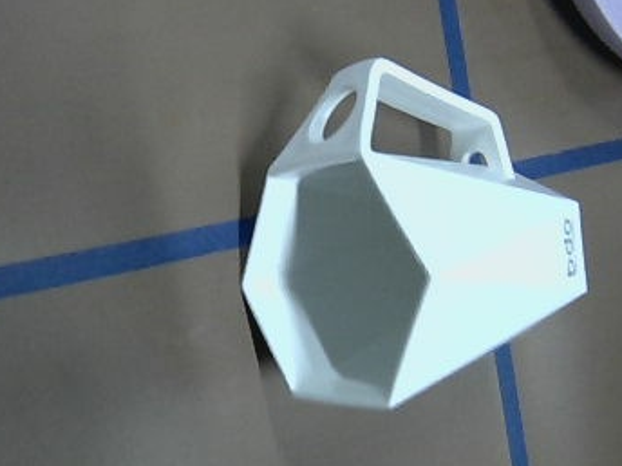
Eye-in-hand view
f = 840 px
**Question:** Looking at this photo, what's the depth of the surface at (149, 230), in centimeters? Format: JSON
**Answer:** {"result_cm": 26.7}

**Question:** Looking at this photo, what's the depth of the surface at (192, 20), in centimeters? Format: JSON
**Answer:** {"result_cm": 28.2}

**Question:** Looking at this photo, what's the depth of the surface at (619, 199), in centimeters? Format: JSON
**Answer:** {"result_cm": 41.6}

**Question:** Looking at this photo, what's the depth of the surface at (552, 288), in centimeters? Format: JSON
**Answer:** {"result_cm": 27.4}

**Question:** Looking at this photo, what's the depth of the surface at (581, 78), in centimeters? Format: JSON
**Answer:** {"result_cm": 40.2}

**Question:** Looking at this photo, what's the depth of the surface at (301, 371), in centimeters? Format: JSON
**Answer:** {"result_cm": 27.0}

